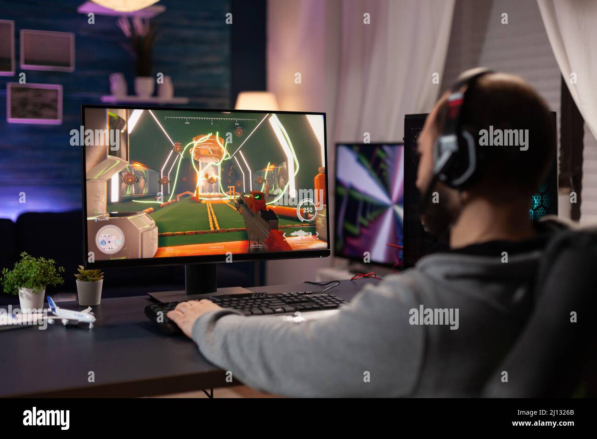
nearer item, the black keyboard at pixel (252, 305) vs the point at (581, 329) - The point at (581, 329)
depth to the black headphones at pixel (458, 137) - 1.41 m
the headphone ear cup at pixel (464, 161) observed depth - 1.40 m
nearer to lens (the man wearing headphones at pixel (428, 296) / the monitor stand at pixel (196, 285)) - The man wearing headphones
the point at (234, 163) camera distance - 2.14 m
the point at (175, 334) depth from viewpoint - 1.82 m
